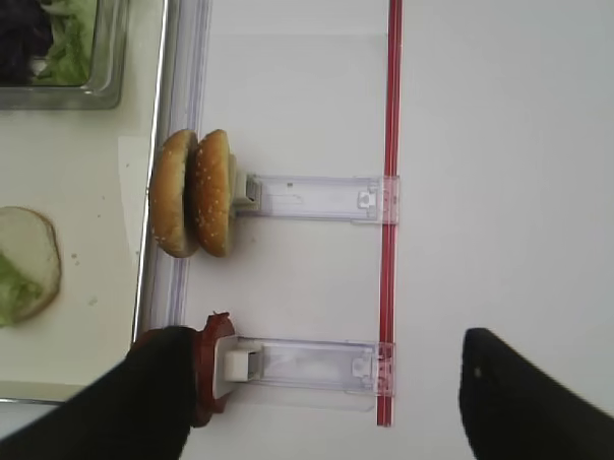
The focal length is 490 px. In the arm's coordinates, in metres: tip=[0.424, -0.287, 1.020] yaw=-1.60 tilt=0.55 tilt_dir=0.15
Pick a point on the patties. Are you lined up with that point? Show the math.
Patties: at (210, 351)
Where the gripper would land: (360, 328)
Offset right in the image ≈ -0.095 m
Offset up in the image ≈ -0.013 m
Image right, in the arm's axes = (cos(yaw), sin(yaw)) = (cos(-1.60), sin(-1.60)) = (-0.029, -1.000)
Image up, in the arm's axes = (-sin(yaw), cos(yaw)) = (1.000, -0.029)
Move = offset right × image right + offset up × image up = -0.095 × (-0.029, -1.000) + (-0.013) × (1.000, -0.029) = (-0.010, 0.095) m
Target = tip + move = (0.424, -0.287) + (-0.010, 0.095) = (0.414, -0.192) m
Distance to move = √((-0.010)² + 0.095²) = 0.096 m
Lined up (within 0.02 m)? 0.096 ≥ 0.02, so no
